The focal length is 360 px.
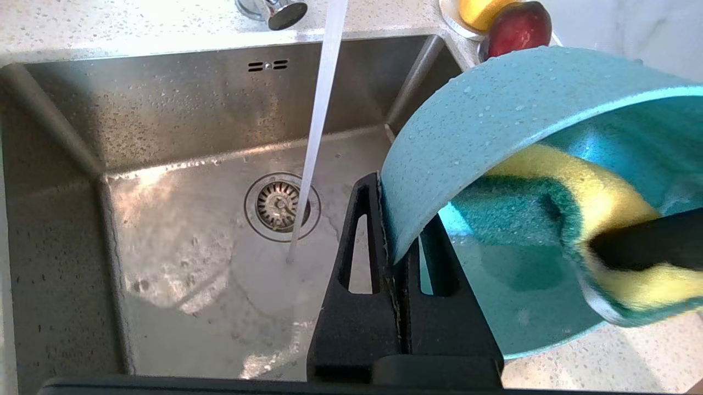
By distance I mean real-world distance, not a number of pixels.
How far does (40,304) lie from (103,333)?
0.379 ft

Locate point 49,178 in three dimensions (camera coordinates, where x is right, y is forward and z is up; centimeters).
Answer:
(-31.0, 36.1, 2.5)

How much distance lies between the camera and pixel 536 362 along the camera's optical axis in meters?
0.334

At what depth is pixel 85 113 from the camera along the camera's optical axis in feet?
1.333

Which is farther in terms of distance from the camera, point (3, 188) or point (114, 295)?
point (114, 295)

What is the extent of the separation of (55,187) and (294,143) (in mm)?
330

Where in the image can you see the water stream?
(318, 126)

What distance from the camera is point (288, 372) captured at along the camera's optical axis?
1.507 ft

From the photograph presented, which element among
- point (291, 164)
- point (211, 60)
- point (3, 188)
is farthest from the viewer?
point (291, 164)

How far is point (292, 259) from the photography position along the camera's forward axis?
0.521 m

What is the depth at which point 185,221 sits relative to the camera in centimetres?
50.8

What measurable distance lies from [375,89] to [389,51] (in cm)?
7.3

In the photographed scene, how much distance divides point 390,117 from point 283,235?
0.292 meters

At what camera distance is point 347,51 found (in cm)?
48.4

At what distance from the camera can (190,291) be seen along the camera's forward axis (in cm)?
47.2

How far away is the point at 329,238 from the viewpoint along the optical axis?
1.806 feet

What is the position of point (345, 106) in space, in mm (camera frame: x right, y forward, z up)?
(-12, 586, 158)

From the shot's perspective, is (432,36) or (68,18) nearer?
(68,18)
